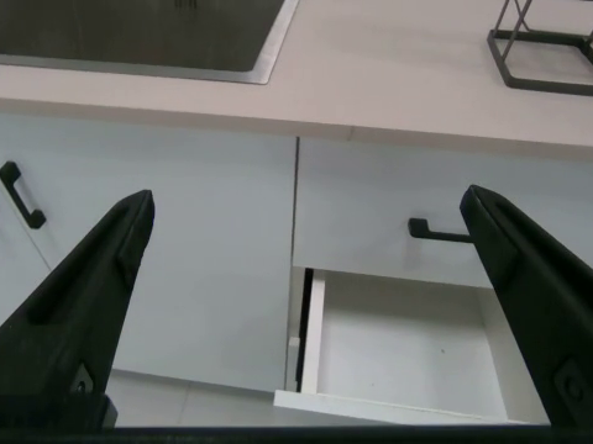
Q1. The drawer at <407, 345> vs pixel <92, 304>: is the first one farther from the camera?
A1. yes

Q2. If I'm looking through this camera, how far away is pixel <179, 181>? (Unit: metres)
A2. about 0.45 m

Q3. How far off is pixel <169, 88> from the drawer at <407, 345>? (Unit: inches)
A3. about 20 in

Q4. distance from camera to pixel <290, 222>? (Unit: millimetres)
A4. about 475 mm

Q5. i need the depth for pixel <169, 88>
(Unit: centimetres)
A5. about 41 cm

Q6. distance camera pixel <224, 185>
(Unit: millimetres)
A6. about 444 mm

